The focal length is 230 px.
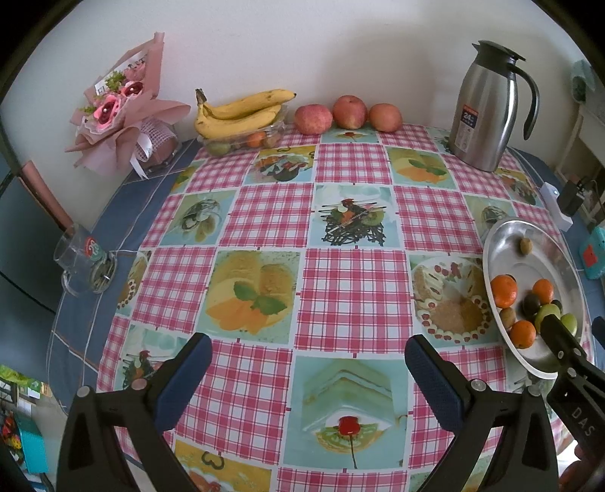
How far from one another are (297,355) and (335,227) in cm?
16.9

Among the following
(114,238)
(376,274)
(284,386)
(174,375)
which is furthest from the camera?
(114,238)

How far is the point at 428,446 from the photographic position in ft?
0.502

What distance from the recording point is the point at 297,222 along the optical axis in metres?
0.313

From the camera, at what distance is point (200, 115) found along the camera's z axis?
373 millimetres

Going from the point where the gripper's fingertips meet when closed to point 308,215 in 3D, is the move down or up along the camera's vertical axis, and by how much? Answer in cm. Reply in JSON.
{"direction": "up", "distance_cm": 10.5}

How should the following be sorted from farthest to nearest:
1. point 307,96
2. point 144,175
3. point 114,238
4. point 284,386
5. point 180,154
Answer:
point 180,154 → point 307,96 → point 144,175 → point 114,238 → point 284,386

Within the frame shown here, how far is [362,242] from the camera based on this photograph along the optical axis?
0.930 feet

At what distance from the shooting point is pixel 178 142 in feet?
1.662

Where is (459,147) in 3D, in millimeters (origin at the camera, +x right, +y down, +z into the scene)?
(308, -241, 350)

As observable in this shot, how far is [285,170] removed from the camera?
37.3 centimetres

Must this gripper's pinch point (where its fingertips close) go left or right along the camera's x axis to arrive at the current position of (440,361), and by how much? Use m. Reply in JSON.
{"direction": "right", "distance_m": 0.054}

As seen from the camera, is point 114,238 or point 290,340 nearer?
point 290,340

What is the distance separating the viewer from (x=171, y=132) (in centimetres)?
39.7

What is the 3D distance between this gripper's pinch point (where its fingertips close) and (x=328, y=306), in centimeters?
12.0

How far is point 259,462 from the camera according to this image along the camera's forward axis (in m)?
0.164

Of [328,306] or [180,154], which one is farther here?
[180,154]

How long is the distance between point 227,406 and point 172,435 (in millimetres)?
87

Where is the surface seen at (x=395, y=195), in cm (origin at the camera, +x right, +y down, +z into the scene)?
(13.4, -10.7, 32.1)

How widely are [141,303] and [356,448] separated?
0.330 metres

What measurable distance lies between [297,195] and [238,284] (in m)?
0.162

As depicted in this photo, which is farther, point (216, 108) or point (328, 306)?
point (216, 108)

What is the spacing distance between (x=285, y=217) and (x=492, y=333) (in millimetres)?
313

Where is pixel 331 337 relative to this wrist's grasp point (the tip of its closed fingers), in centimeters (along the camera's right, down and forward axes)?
(2.5, 3.7, 9.9)

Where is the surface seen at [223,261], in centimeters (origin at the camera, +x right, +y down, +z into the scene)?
(-11.0, -0.7, 29.3)

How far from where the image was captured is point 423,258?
26.2 centimetres

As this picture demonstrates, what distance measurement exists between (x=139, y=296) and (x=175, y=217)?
6.03 inches
